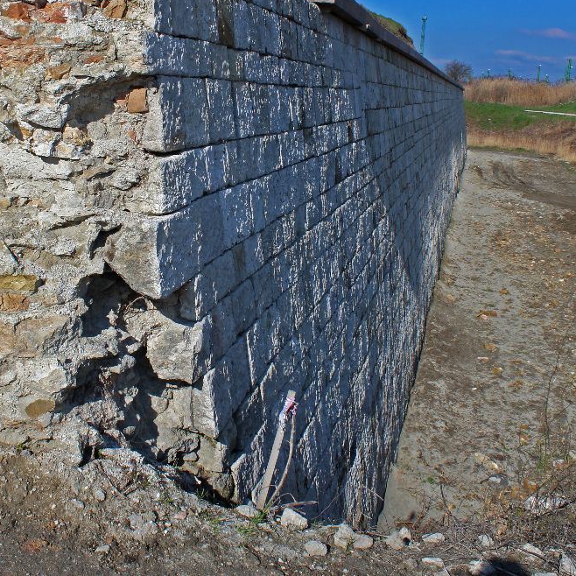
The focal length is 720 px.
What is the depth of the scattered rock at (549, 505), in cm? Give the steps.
Endpoints: (523, 504), (568, 504)
True size ≈ 27.0 cm
Apparent size = 568 - 523 = 45 px
Distance = focal length · true size / apparent size = 720 · 27.0 / 45 = 432.0 cm
